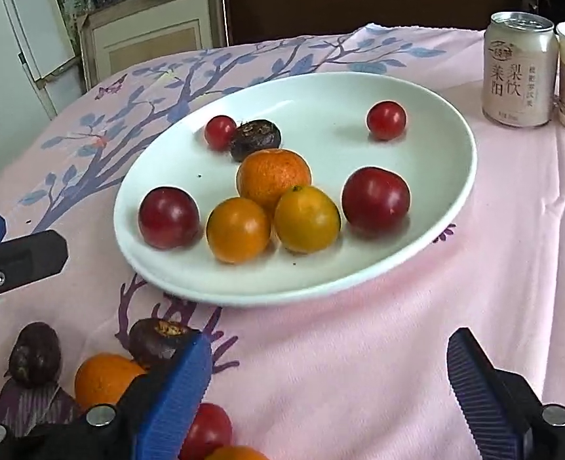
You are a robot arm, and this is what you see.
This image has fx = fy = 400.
Let me know how far beyond point (x=161, y=392) point (x=425, y=198) sits along the viewing direction.
15.3cm
What is the true 3D distance from point (x=116, y=252) to point (x=233, y=67)?
31.5cm
Estimate how far point (x=166, y=405) lies from point (x=425, y=198) in the physical scene.
20.3cm
